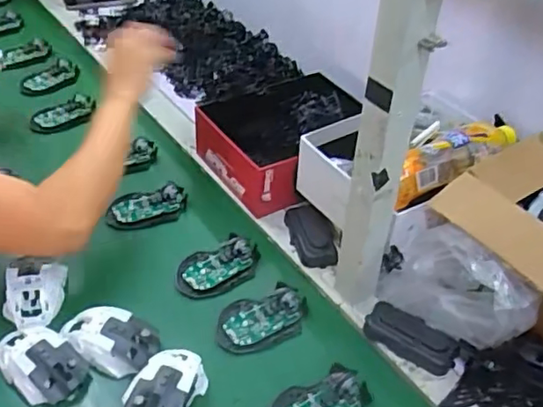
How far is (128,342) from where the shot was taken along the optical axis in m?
0.662

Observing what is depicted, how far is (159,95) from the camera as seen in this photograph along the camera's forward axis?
106.6 cm

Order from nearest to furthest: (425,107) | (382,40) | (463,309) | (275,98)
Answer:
(382,40)
(463,309)
(425,107)
(275,98)

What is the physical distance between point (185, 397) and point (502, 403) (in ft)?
1.096

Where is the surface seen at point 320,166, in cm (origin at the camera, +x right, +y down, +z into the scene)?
(6.4, -4.7, 77.5)

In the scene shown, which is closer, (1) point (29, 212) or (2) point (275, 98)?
(1) point (29, 212)

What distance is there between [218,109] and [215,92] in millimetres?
114

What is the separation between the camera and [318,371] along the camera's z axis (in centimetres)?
66.3

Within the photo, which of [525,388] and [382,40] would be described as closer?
[382,40]

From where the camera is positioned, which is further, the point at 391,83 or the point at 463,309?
the point at 463,309

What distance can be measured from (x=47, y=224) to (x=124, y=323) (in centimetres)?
14.0

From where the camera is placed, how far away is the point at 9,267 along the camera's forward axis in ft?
2.412

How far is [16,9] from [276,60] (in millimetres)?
601

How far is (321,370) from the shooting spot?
2.177 ft

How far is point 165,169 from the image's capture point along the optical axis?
0.933 meters

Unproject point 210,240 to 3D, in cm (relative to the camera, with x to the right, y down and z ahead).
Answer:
(-8.2, 4.9, 81.1)

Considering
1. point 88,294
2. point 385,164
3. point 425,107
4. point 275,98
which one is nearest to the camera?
point 385,164

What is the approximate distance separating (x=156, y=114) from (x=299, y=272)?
16.70 inches

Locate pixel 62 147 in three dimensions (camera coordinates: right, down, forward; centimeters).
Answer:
(-35.4, -9.4, 101.2)

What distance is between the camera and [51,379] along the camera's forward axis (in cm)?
62.3

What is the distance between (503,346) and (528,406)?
2.59 inches

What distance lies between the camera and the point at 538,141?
0.722m

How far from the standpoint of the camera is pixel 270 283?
752mm
